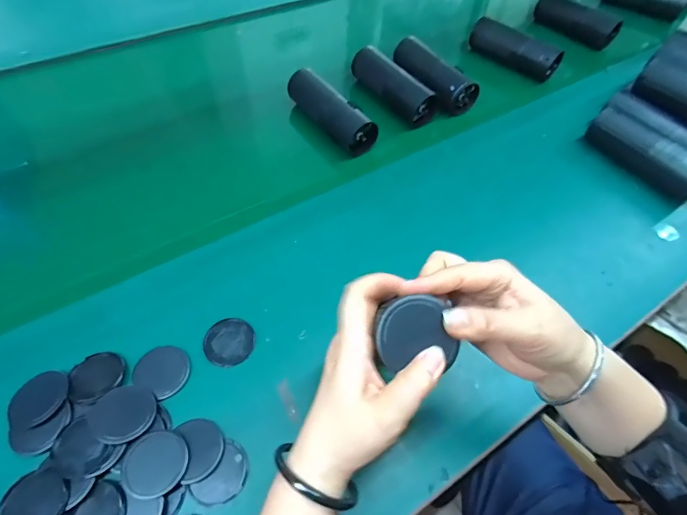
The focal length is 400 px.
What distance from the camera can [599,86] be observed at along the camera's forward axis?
629mm

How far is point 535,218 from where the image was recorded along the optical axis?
578 millimetres

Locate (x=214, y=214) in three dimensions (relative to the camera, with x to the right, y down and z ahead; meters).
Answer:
(-0.633, -0.208, 1.943)

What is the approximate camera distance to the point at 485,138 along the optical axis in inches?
24.75

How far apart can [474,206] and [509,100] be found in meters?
0.326

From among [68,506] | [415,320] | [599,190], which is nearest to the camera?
[415,320]

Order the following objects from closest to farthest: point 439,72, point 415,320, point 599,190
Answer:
point 415,320 < point 599,190 < point 439,72

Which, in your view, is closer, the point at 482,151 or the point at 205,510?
the point at 205,510

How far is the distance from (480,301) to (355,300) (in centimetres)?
9.8

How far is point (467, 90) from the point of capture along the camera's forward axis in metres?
0.636

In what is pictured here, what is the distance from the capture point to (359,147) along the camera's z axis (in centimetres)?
57.0

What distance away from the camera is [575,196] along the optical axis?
58.1 centimetres

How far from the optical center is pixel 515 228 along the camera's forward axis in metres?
0.586

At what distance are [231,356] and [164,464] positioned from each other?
10.5 cm

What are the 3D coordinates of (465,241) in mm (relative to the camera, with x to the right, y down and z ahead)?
(184, -24, 599)

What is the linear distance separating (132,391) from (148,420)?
3.3cm

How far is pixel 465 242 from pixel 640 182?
0.850 feet

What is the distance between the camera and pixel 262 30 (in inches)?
75.97

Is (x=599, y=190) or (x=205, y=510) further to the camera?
(x=599, y=190)

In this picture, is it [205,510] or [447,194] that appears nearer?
[205,510]

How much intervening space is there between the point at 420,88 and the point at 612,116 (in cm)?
28.7

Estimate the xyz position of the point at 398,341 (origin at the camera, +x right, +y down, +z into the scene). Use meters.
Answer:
(0.038, 0.057, 0.271)

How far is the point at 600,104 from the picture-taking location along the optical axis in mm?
618
